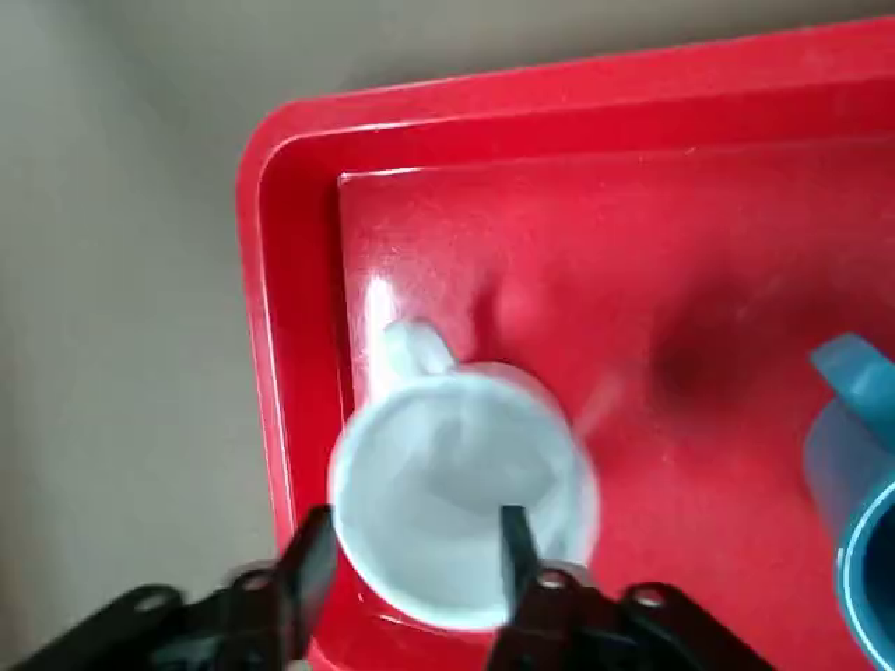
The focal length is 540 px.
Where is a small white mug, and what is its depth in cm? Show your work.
Position in the image: (462, 491)
Endpoints: (391, 606), (522, 384)
Size in the image = sqrt((522 - 391)**2 + (606 - 384)**2) = 258 px
Actual size ~ 8.7 cm
Distance from the camera = focal length * actual size / size in the image = 540 * 8.7 / 258 = 18.2 cm
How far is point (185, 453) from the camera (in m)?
0.309
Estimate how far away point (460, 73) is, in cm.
20.3
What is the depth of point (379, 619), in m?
0.272
